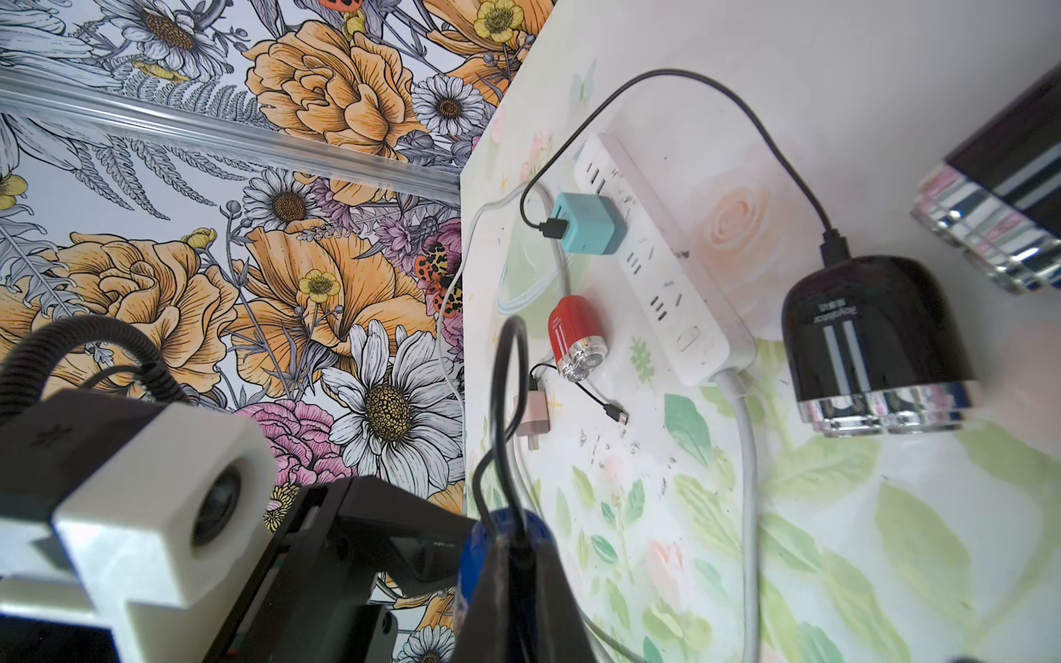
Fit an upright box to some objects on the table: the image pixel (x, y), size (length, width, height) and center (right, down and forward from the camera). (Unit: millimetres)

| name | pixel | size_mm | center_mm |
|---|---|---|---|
| white power strip | [700, 335] | [210, 43, 26] | [89, -60, 279] |

